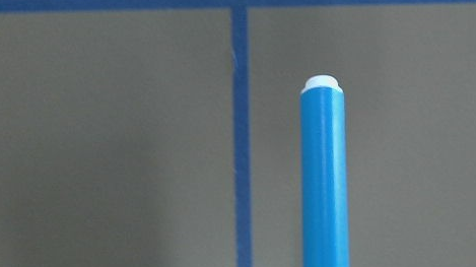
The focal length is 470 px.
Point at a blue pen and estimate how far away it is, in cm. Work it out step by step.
Position in the image: (326, 227)
Endpoints: (303, 243), (347, 242)
Size in pixels = sqrt((347 - 303)**2 + (243 - 242)**2) = 44 px
Real size ~ 1.3 cm
Depth = focal length * real size / size in pixels = 470 * 1.3 / 44 = 13.9 cm
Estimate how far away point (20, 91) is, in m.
0.280
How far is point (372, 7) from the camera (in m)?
0.298
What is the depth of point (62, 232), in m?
0.289
